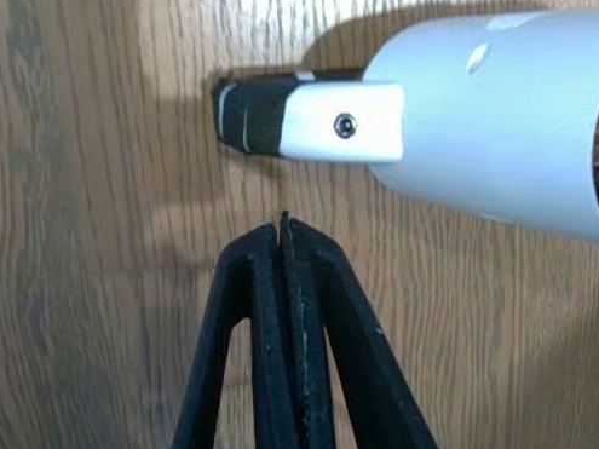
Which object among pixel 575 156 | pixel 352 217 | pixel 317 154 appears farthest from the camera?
pixel 352 217

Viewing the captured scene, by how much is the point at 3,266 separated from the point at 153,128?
0.399 ft

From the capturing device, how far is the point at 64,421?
0.469 metres

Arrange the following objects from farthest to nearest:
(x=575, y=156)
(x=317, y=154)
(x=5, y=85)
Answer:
(x=5, y=85), (x=317, y=154), (x=575, y=156)

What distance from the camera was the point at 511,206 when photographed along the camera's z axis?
0.896ft

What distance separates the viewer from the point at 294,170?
443mm

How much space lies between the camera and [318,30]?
1.396 ft

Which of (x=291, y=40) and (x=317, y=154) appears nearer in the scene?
(x=317, y=154)

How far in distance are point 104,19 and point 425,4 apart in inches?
6.74

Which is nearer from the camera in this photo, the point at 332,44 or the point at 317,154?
the point at 317,154

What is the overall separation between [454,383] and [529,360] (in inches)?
1.90

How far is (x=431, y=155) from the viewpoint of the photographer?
0.295 m

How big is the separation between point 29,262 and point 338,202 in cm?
18.3

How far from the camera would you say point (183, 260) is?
0.450 metres

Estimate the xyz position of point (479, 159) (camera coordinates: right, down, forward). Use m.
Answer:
(0.059, -0.022, 0.272)

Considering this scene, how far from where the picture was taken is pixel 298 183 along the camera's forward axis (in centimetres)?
44.6

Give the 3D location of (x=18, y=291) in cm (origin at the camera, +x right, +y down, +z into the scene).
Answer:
(-16.9, 3.9, 44.4)

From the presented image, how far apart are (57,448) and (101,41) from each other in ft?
0.832

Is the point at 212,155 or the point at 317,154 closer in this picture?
the point at 317,154

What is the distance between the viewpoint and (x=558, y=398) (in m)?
0.503

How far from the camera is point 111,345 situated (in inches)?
18.08

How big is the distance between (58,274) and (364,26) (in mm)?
222

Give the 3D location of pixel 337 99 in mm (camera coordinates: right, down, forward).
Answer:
(13, -49, 314)
